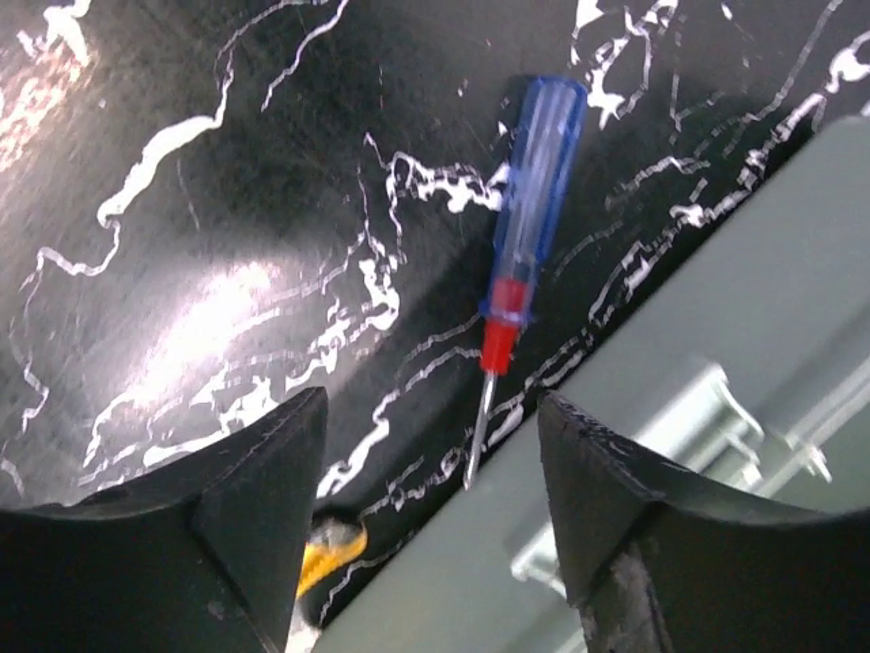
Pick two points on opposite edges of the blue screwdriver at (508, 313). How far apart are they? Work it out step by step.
Actual size ~ 19.0 cm
Endpoints: (471, 485), (560, 77)
Apparent size = sqrt((560 - 471)**2 + (485 - 77)**2) = 418 px
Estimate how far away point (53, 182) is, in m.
0.161
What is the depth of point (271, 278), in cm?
19.8
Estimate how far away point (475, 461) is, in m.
0.265
